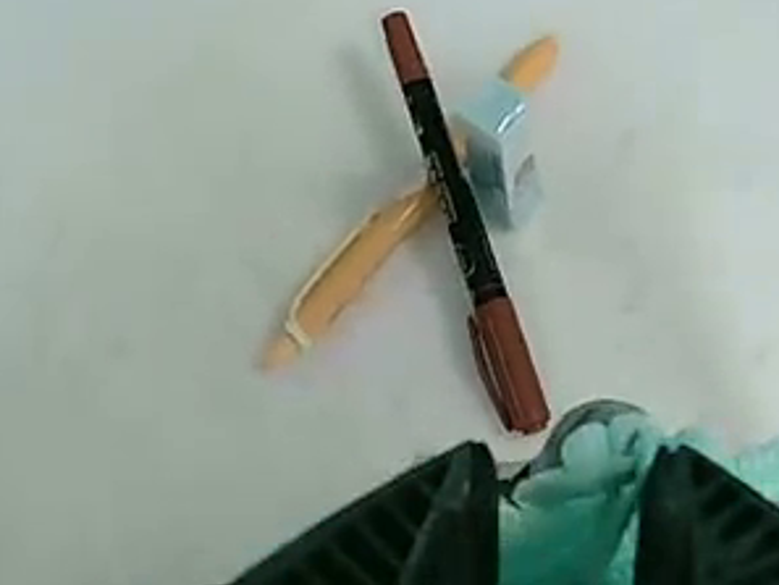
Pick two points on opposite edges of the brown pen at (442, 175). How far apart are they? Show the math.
True size ~ 13.3 cm
Endpoints: (389, 17), (528, 432)
Size in the image = sqrt((528 - 389)**2 + (432 - 17)**2) = 438 px
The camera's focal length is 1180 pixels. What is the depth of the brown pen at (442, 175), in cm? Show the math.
Distance from the camera = focal length * true size / size in the image = 1180 * 13.3 / 438 = 35.8 cm
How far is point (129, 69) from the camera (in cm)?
37.7
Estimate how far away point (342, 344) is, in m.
0.349
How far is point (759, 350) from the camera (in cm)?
35.0
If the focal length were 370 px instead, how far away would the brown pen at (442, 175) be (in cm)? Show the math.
Distance from the camera = focal length * true size / size in the image = 370 * 13.3 / 438 = 11.2 cm
